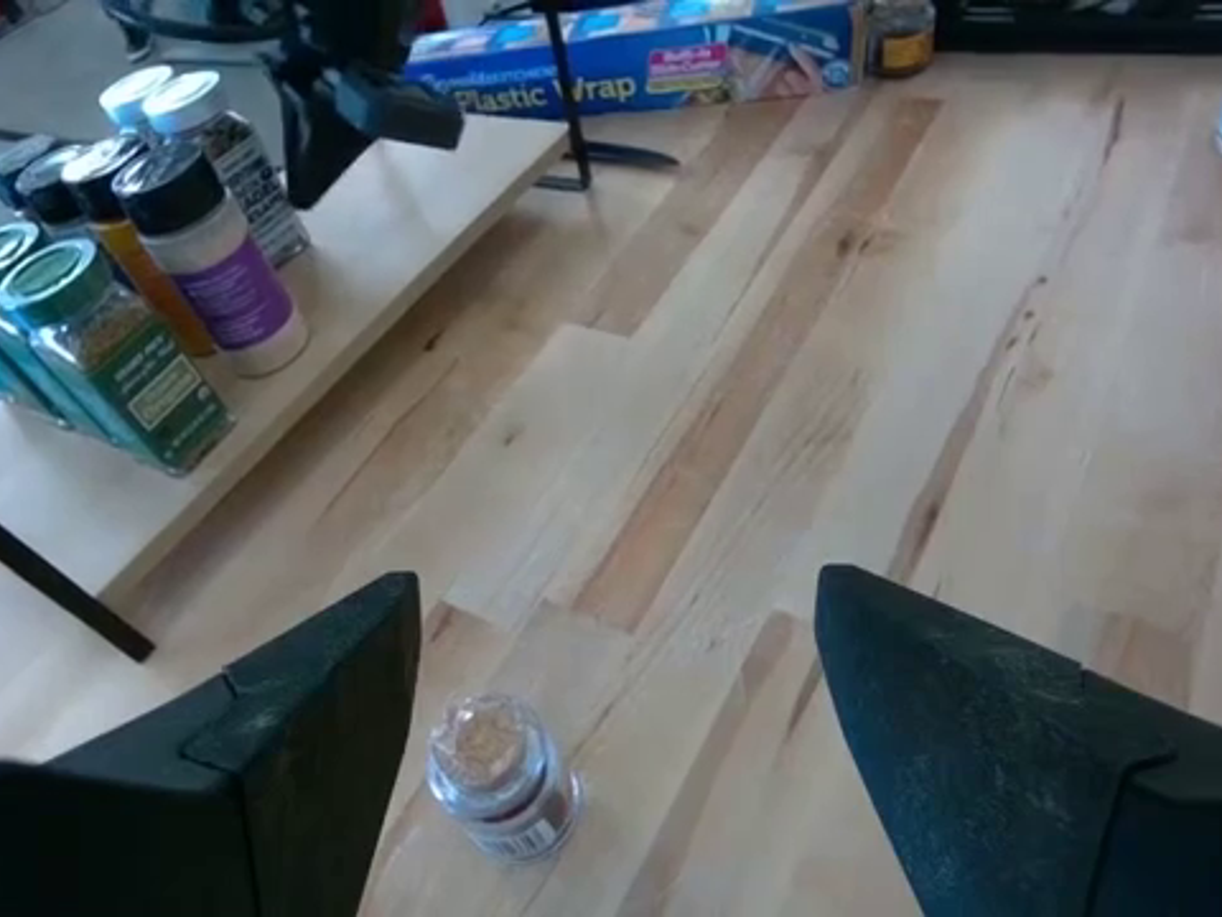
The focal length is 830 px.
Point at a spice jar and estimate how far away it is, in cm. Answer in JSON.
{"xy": [502, 780], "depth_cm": 24.9}
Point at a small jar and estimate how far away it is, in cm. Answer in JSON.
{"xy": [189, 115], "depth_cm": 42.8}
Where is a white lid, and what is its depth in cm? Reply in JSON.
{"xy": [128, 90], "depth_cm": 46.2}
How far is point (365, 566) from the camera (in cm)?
39.0
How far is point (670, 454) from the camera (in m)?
0.39
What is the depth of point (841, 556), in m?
0.33
